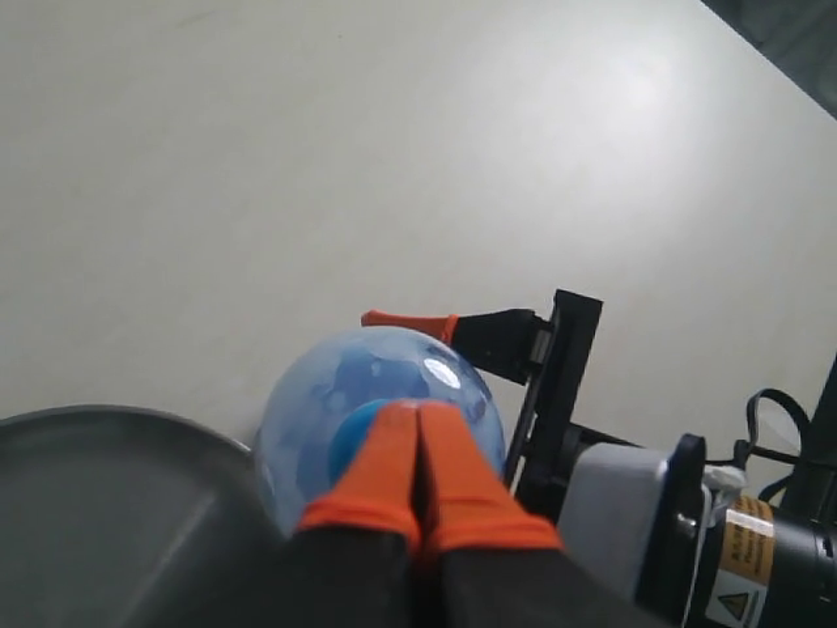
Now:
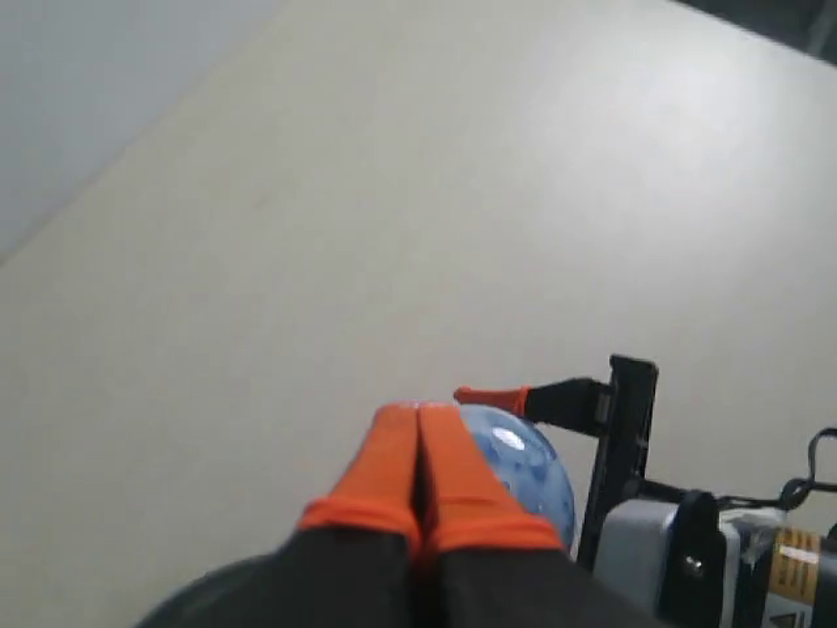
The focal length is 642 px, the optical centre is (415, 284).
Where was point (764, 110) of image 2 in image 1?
[729, 84]
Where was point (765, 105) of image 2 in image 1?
[732, 79]
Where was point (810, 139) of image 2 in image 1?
[763, 124]
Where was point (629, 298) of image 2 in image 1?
[568, 230]
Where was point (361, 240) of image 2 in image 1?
[296, 86]
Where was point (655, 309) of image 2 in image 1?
[591, 247]
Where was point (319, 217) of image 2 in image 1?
[251, 45]
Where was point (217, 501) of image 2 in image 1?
[54, 338]
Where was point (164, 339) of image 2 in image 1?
[20, 130]
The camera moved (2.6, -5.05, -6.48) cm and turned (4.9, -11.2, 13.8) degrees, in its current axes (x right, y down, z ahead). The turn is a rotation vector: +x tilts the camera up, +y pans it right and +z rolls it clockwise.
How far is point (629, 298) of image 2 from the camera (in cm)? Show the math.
Same point in image 1: (568, 230)
Lens distortion: small
With the camera's turn undone = (568, 230) rotated by (-4.9, 11.2, -13.8) degrees = (694, 230)
Parallax in y = 230 - 298 = -68 px
Pixels from centre = 230 - 284 = -54 px
Depth = (focal length * move down - pixels from centre * move ahead) / parallax = (642 * (-5.05) - (-54) * (-6.48)) / (-68) = (-3242.1 - 349.92) / (-68) = -3592.02 / (-68) = 52.8 cm
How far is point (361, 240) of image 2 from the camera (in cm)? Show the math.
Same point in image 1: (296, 86)
Lens distortion: small
With the camera's turn undone = (296, 86) rotated by (-4.9, 11.2, -13.8) degrees = (388, 166)
Parallax in y = 166 - 240 = -74 px
Pixels from centre = 166 - 284 = -118 px
Depth = (focal length * move down - pixels from centre * move ahead) / parallax = (642 * (-5.05) - (-118) * (-6.48)) / (-74) = (-3242.1 - 764.64) / (-74) = -4006.74 / (-74) = 54.1 cm
